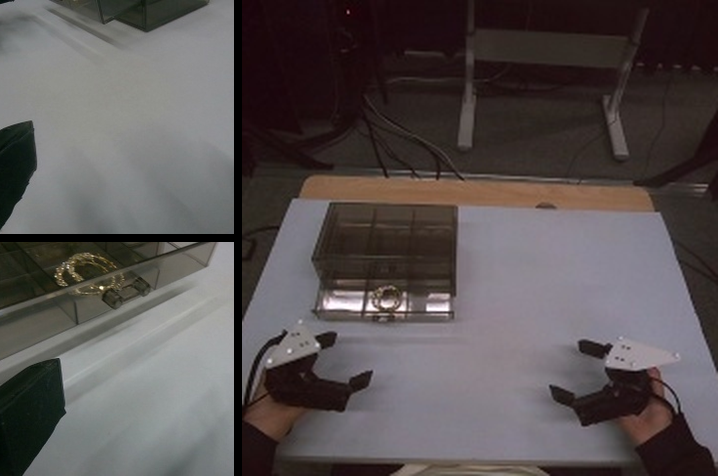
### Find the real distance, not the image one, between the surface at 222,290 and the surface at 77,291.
18.9 cm

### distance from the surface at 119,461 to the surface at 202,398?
7.2 cm

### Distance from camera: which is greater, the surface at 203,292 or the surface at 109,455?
the surface at 203,292

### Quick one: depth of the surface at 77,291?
12.6 cm

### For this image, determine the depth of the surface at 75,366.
16.4 cm

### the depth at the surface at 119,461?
12.2 cm

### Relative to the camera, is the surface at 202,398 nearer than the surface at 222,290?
yes

